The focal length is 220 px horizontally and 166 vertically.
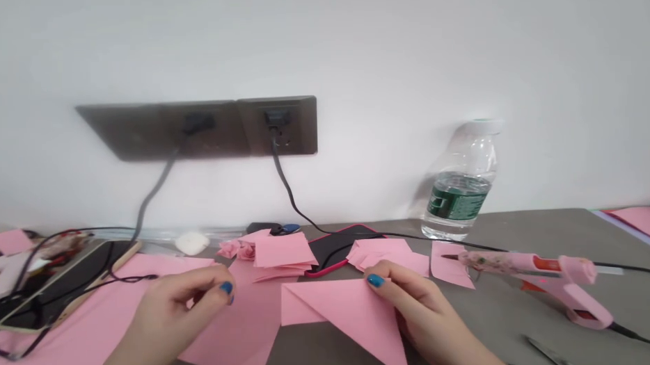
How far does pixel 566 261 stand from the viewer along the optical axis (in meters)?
0.203

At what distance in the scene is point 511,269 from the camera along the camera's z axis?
0.233 m

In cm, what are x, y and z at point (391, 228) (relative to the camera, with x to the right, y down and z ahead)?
(11.4, 10.8, 38.0)

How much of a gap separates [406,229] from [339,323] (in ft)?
0.823

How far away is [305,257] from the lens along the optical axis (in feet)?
0.904

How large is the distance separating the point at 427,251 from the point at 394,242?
0.148 feet

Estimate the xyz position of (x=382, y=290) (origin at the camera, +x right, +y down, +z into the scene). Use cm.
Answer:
(5.0, 12.7, 18.3)

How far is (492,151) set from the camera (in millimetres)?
271

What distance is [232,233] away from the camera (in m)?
0.360

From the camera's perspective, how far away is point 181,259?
0.965 feet

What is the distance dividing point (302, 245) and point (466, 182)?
24.3cm

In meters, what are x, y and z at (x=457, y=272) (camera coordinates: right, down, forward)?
(0.167, 0.153, 0.274)

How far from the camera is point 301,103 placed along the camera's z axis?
9.70 inches

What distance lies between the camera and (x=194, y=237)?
0.315m

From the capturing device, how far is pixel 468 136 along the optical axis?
0.278m

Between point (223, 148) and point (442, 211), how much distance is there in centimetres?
31.3
